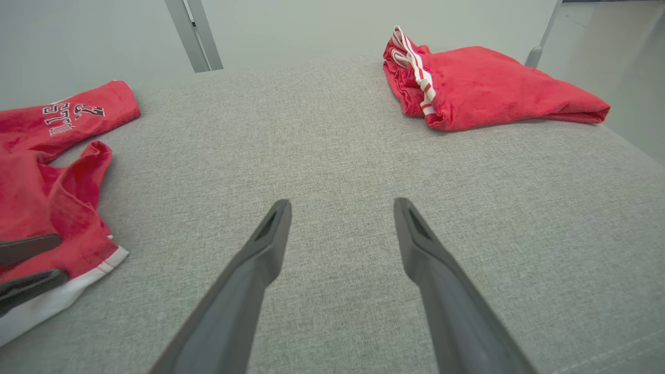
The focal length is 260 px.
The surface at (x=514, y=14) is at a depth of 0.717 meters.
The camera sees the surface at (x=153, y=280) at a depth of 0.156 meters.
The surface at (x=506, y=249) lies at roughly 0.163 meters from the camera.
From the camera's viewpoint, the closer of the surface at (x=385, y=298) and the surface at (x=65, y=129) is the surface at (x=385, y=298).
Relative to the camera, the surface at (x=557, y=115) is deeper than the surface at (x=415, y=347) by 0.118 meters.
